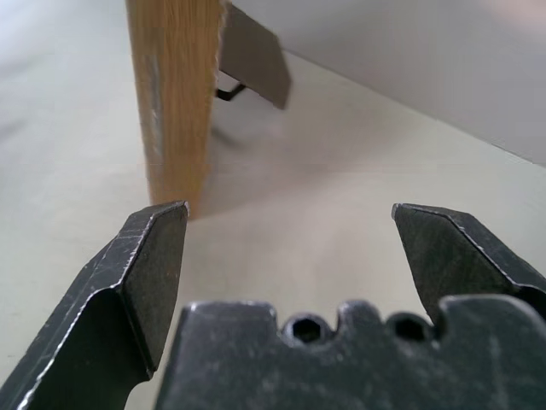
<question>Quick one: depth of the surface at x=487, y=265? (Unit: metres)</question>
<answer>0.064 m or so.</answer>
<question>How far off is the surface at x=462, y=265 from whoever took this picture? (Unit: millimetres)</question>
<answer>Looks like 71 mm.</answer>
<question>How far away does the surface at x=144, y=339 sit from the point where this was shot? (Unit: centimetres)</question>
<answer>The camera is 6.5 cm from the surface at x=144, y=339.</answer>
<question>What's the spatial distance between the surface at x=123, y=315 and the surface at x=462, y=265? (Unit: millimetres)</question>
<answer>Close to 69 mm.</answer>
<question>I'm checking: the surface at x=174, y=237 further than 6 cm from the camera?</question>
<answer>yes</answer>
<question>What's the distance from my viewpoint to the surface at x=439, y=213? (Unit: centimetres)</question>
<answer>About 8.0 cm from the camera.</answer>
